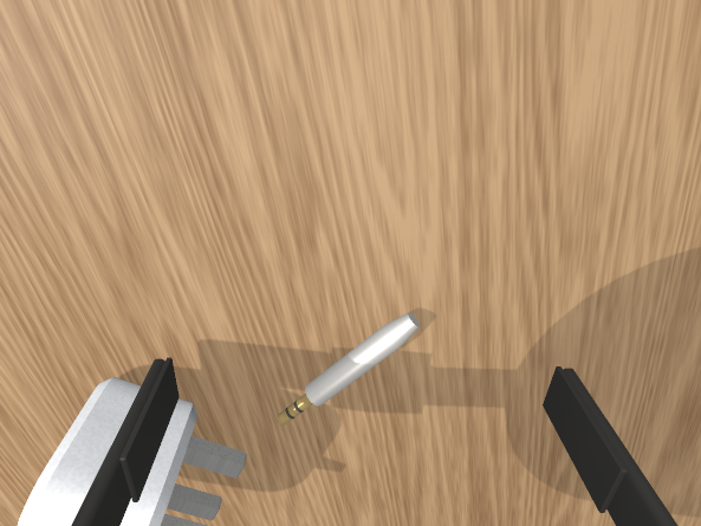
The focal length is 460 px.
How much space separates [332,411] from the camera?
0.436 feet

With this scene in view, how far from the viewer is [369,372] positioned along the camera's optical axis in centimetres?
12.6

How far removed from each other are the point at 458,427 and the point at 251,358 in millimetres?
64

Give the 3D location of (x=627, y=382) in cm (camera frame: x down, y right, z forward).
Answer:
(3.3, 7.5, 13.0)

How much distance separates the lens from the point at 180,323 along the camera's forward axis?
0.116 metres

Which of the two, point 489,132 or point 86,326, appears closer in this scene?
point 489,132

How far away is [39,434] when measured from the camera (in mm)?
135

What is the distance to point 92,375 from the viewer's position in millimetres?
124

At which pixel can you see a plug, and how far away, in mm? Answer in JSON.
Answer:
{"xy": [352, 365], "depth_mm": 116}

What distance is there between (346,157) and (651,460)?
0.134m

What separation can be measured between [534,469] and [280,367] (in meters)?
0.088

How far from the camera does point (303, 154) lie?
3.78 inches

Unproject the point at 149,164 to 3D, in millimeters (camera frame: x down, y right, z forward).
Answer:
(-21, -43, 96)

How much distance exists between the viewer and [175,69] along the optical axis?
0.286 ft

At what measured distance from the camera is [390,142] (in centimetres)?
9.6

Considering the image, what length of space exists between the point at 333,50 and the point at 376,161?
0.023 m
